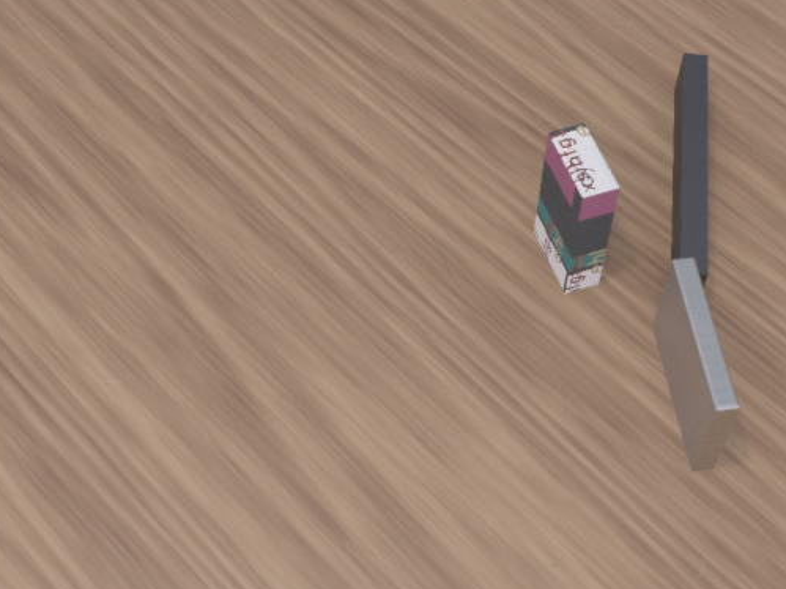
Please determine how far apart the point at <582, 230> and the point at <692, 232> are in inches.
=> 2
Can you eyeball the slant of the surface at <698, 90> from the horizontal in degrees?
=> 0
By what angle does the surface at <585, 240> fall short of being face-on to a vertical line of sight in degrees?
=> 90
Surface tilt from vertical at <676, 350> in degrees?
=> 0
